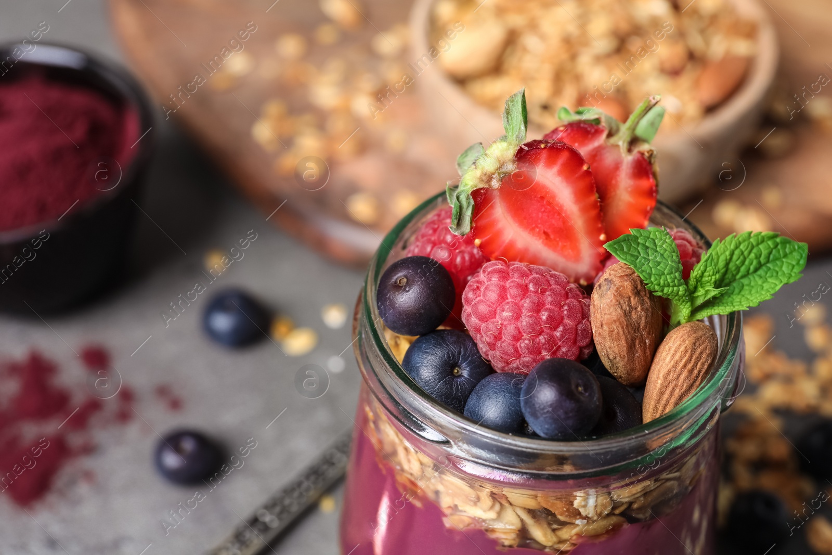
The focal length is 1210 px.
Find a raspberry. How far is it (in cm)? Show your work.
Position in the image: (526, 315)
Opposite edges: (463, 297), (590, 334)
Size in the image = √((590 - 463)² + (334 - 297)²) = 132 px
Real size ≈ 2.3 cm
Depth = focal length · real size / size in the image = 1210 · 2.3 / 132 = 21.1 cm
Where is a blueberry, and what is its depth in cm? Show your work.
Position in the image: (446, 366)
Opposite edges: (411, 345), (476, 384)
Size in the image = √((476 - 411)² + (384 - 345)²) = 76 px
Real size ≈ 1.3 cm
Depth = focal length · real size / size in the image = 1210 · 1.3 / 76 = 20.7 cm
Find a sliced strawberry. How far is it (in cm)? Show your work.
Position in the image: (529, 199)
Opposite edges: (476, 145), (597, 271)
Size in the image = √((597 - 476)² + (271 - 145)²) = 175 px
Real size ≈ 3.2 cm
Depth = focal length · real size / size in the image = 1210 · 3.2 / 175 = 22.1 cm
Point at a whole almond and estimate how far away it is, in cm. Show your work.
Position in the image: (625, 324)
Opposite edges: (618, 263), (632, 384)
Size in the image = √((632 - 618)² + (384 - 263)²) = 122 px
Real size ≈ 2.1 cm
Depth = focal length · real size / size in the image = 1210 · 2.1 / 122 = 20.8 cm
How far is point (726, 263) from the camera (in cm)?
22.0
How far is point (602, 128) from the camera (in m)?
0.23
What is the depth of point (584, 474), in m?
0.20
